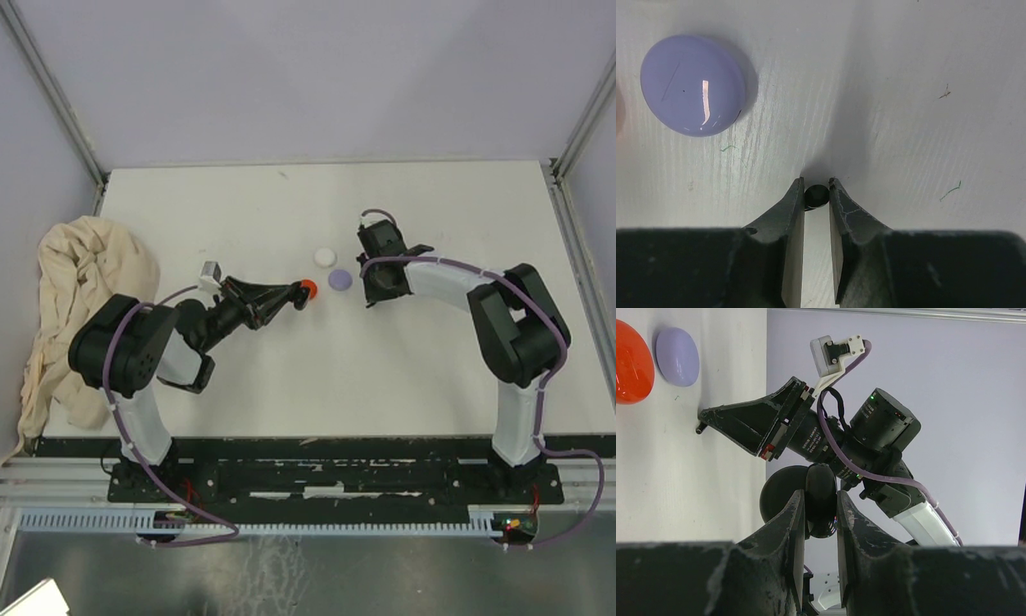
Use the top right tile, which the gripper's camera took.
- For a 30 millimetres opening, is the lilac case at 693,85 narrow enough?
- No.
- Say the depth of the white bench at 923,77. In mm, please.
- 130 millimetres.
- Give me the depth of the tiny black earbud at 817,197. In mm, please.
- 149 millimetres.
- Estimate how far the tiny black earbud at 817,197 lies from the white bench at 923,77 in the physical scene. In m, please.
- 0.088 metres.
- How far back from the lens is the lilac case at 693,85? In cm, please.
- 11.7 centimetres.
